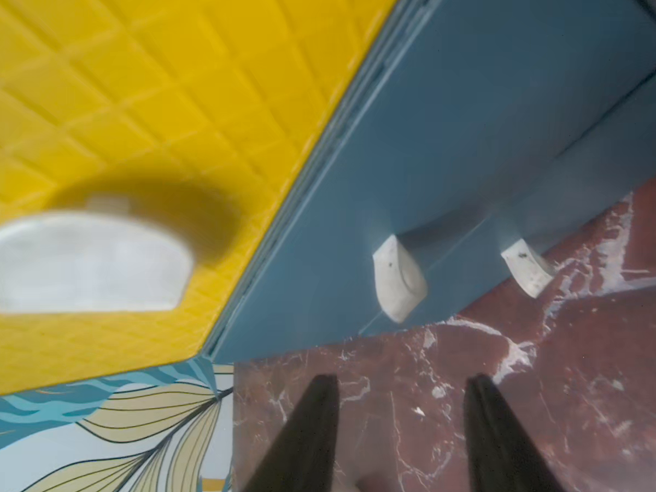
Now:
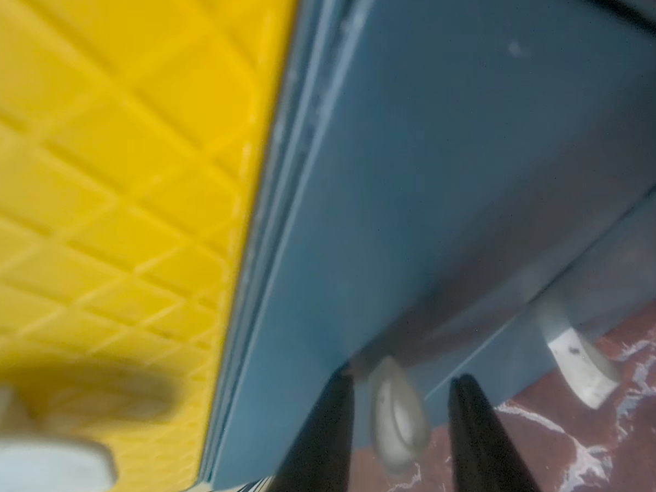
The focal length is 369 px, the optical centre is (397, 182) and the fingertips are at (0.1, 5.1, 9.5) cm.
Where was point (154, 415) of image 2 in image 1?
[211, 255]
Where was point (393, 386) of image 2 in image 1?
[399, 256]
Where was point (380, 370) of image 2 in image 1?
[389, 245]
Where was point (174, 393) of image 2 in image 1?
[233, 234]
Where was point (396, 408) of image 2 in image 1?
[402, 269]
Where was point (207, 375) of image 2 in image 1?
[264, 220]
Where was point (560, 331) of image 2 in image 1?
[512, 241]
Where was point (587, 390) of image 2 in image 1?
[530, 283]
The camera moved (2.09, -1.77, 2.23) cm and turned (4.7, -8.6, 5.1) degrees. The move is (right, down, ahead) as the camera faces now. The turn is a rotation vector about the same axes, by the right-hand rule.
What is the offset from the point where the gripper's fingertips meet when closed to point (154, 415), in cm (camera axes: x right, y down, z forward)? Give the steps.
Match in image 1: (211, 255)
Lens distortion: small
Corrected for the turn = (211, 255) rotated by (-4.7, 8.6, -5.1) degrees = (281, 295)
Parallax in x = 281 - 154 = 127 px
Pixels from centre = 281 - 397 = -116 px
Depth = (focal length × move right - pixels from centre × move ahead) / parallax = (369 × 2.09 - (-116) × 2.23) / 127 = (771.21 - (-258.68)) / 127 = 1029.89 / 127 = 8.1 cm
Right of the camera ≈ -5.4 cm
Down from the camera ≈ 4.8 cm
Offset = (right, down, depth) - fingertips = (-5.4, 4.8, 8.1) - (0.1, 5.1, 9.5) = (-5.5, -0.3, -1.4) cm
Between the fingers? no
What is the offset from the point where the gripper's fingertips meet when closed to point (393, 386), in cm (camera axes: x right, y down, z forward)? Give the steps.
Match in image 1: (399, 256)
Lens distortion: small
Corrected for the turn = (399, 256) rotated by (-4.7, 8.6, -5.1) degrees = (464, 286)
Parallax in y = 286 - 386 = -100 px
Pixels from centre = 286 - 182 = 104 px
Depth = (focal length × move down - pixels from centre × move ahead) / parallax = (369 × (-1.77) - 104 × 2.23) / (-100) = (-653.13 - 231.92) / (-100) = -885.05 / (-100) = 8.9 cm
Right of the camera ≈ -0.1 cm
Down from the camera ≈ 4.6 cm
Offset = (right, down, depth) - fingertips = (-0.1, 4.6, 8.9) - (0.1, 5.1, 9.5) = (-0.2, -0.5, -0.6) cm
Between the fingers? yes
